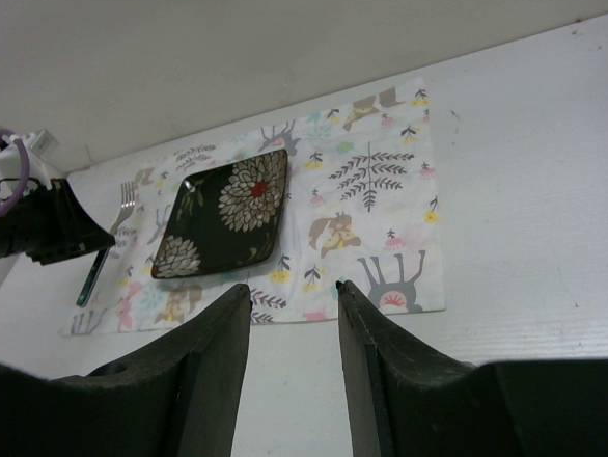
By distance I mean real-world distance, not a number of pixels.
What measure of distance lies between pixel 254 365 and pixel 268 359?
17mm

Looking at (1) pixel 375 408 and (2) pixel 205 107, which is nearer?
(1) pixel 375 408

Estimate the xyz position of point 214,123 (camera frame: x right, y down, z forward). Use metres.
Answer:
(-0.164, -0.192, 0.752)

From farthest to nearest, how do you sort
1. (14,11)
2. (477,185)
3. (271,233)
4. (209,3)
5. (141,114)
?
(141,114), (14,11), (209,3), (271,233), (477,185)

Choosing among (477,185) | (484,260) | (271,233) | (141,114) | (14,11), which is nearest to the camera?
(484,260)

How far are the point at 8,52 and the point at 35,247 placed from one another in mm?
430

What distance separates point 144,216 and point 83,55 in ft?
0.92

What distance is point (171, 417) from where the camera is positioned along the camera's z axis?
64 millimetres

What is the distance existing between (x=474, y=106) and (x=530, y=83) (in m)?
0.07

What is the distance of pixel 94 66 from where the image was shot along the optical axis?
686mm

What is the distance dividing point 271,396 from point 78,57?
62.2 cm

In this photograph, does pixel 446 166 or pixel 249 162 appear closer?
pixel 446 166

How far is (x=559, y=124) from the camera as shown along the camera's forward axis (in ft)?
1.44

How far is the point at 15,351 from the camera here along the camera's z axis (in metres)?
0.63

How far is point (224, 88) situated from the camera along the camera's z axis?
2.252 ft

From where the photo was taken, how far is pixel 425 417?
47mm

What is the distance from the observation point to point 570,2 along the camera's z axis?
0.50m

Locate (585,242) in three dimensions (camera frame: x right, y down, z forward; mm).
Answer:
(250, 12, 357)

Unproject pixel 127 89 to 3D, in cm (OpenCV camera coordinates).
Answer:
(-30.9, -24.1, 71.8)

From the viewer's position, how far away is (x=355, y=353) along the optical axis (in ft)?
0.30

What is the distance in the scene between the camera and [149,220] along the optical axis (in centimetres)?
67.1

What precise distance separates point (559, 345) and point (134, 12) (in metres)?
0.67
